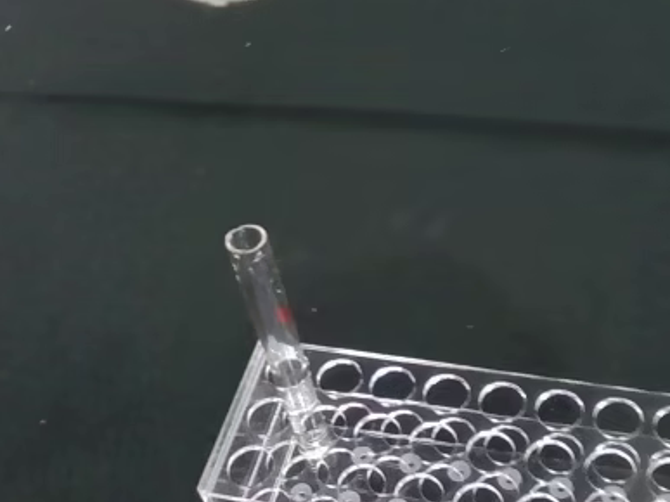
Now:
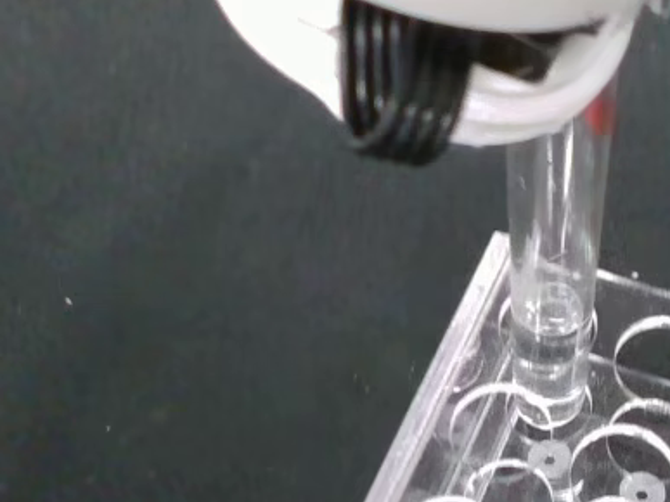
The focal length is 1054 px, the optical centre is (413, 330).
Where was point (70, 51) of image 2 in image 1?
[21, 278]
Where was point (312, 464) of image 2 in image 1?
[193, 475]
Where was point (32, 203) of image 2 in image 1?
[13, 366]
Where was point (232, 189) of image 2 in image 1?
[130, 341]
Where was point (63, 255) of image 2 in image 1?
[36, 391]
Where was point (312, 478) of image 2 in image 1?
[194, 481]
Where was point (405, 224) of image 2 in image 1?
[230, 345]
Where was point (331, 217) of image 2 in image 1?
[188, 348]
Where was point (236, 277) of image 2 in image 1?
[139, 388]
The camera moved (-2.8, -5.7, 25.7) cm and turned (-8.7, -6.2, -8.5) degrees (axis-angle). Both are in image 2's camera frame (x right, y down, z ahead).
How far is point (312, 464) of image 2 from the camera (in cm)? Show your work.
Match in image 1: (193, 475)
Lens distortion: small
Corrected for the turn = (193, 475) rotated by (8.7, 6.2, 8.5) degrees = (304, 289)
Shift in y = 289 - 464 = -175 px
Pixels from centre = 289 - 330 = -41 px
Depth = (focal length * move down - pixels from centre * move ahead) / shift = (1054 * (-5.7) - (-41) * 25.7) / (-175) = (-6007.8 - (-1053.7)) / (-175) = -4954.1 / (-175) = 28.3 cm
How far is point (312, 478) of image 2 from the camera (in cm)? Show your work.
Match in image 1: (194, 481)
Lens distortion: small
Corrected for the turn = (194, 481) rotated by (8.7, 6.2, 8.5) degrees = (304, 294)
Shift in y = 294 - 478 = -184 px
Pixels from centre = 294 - 330 = -36 px
Depth = (focal length * move down - pixels from centre * move ahead) / shift = (1054 * (-5.7) - (-36) * 25.7) / (-184) = (-6007.8 - (-925.2)) / (-184) = -5082.6 / (-184) = 27.6 cm
